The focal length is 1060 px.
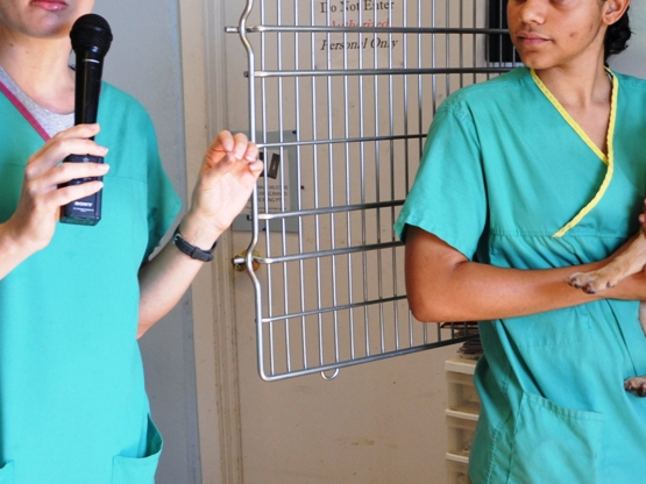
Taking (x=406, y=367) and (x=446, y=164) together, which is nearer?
(x=446, y=164)

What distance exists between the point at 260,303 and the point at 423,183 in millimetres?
302

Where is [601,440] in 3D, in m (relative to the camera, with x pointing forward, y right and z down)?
(1.28, 0.34, 0.24)

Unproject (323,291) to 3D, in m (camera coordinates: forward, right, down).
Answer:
(2.75, 0.00, 0.13)

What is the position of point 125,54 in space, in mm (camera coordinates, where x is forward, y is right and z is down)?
(2918, -530, -506)

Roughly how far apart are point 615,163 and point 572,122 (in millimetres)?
75

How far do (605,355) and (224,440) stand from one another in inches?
71.6

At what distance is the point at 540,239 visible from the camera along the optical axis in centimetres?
133

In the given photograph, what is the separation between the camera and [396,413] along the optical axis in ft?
9.19

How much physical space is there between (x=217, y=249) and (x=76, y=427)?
1.69m

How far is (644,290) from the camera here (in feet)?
4.21

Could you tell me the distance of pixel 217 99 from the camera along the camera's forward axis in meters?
2.86

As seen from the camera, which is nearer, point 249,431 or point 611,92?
point 611,92

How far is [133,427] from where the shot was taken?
1273 millimetres

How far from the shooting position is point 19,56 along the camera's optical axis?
124 centimetres

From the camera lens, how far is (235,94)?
2.90 meters

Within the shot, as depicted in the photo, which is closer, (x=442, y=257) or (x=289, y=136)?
(x=442, y=257)

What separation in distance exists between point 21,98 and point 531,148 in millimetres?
612

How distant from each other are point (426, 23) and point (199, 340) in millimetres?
1052

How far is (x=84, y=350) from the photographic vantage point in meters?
1.20

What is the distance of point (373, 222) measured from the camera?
2.69 meters
